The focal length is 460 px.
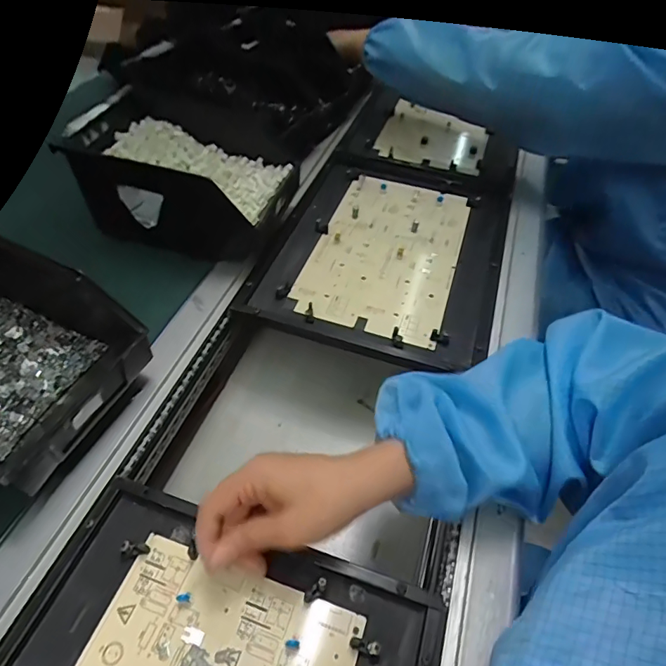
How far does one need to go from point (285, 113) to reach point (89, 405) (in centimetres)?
47.0

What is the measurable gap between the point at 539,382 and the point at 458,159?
46.8 cm

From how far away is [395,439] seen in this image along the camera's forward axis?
13.10 inches

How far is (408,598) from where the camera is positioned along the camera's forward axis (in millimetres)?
331

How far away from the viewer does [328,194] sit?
0.642 m

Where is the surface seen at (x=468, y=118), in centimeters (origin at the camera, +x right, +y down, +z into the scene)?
(19.2, -30.3, 64.9)

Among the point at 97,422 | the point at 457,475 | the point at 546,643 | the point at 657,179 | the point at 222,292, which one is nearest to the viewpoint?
the point at 546,643

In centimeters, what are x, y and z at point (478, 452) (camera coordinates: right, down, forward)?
(10.1, 8.3, 31.8)

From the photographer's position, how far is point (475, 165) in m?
0.704

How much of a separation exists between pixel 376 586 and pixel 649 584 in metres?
0.183

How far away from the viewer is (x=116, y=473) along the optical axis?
38.5 centimetres

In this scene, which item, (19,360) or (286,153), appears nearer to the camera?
(19,360)

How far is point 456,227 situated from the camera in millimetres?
605

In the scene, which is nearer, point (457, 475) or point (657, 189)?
point (457, 475)

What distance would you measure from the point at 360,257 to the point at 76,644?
1.475 feet

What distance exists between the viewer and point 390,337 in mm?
492

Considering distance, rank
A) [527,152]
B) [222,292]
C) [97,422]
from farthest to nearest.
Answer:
[527,152] → [222,292] → [97,422]

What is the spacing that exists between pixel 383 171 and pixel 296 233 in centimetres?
19.4

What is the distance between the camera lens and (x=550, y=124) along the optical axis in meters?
0.506

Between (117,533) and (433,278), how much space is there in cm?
41.2

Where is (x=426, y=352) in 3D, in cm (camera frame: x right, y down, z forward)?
(9.6, 2.0, 47.7)

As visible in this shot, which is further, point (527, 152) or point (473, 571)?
point (527, 152)

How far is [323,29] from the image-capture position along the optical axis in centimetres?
69.5
